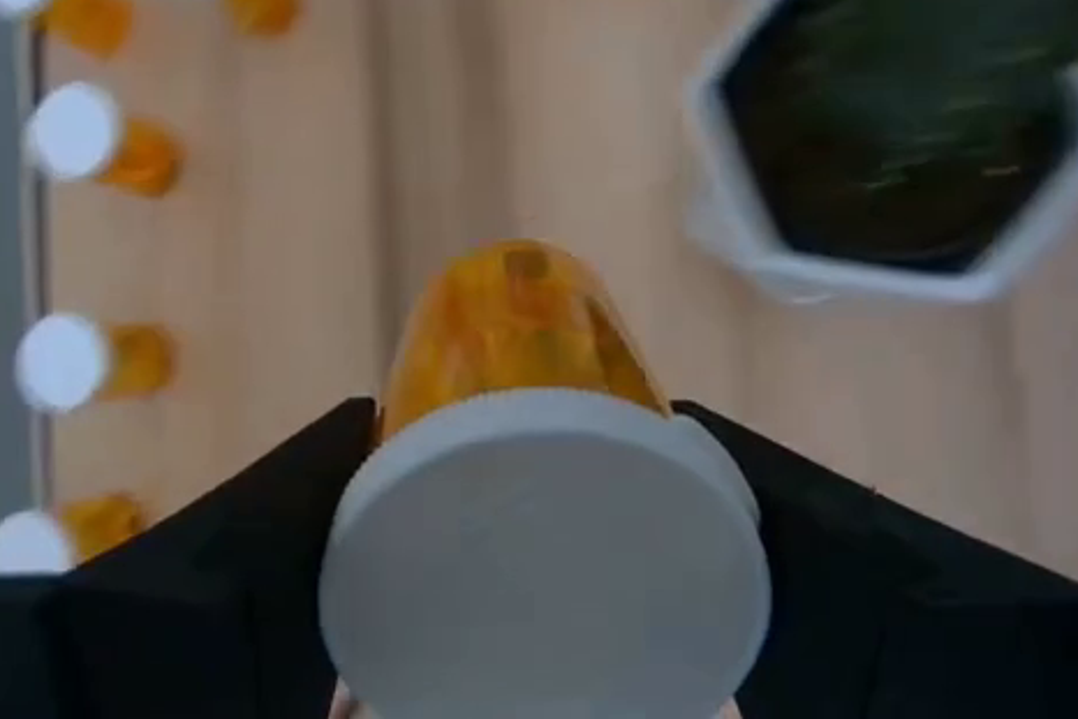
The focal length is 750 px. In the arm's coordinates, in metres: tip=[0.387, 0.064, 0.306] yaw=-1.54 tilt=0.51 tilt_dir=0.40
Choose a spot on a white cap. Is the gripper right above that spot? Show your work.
White cap: at (544, 569)
Going straight down, the gripper lands at: (534, 440)
Gap right in the image ≈ 0.005 m
Gap up in the image ≈ -0.010 m
Image right, in the arm's axes = (cos(yaw), sin(yaw)) = (cos(-1.54), sin(-1.54)) = (0.031, -1.000)
Image up, in the arm's axes = (-sin(yaw), cos(yaw)) = (1.000, 0.031)
Move = gap right × image right + gap up × image up = 0.005 × (0.031, -1.000) + (-0.010) × (1.000, 0.031) = (-0.010, -0.005) m
Target = tip + move = (0.387, 0.064) + (-0.010, -0.005) = (0.377, 0.059) m
Distance to move = √((-0.010)² + (-0.005)²) = 0.011 m
Lined up (within 0.02 m)? 0.011 < 0.02, so yes
